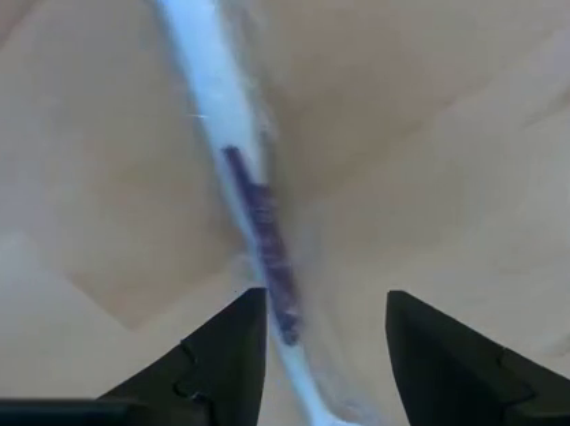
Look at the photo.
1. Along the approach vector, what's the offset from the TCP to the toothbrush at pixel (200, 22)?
0.9 cm
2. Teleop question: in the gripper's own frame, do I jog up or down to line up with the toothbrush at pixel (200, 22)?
up
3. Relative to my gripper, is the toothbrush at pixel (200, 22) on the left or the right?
left
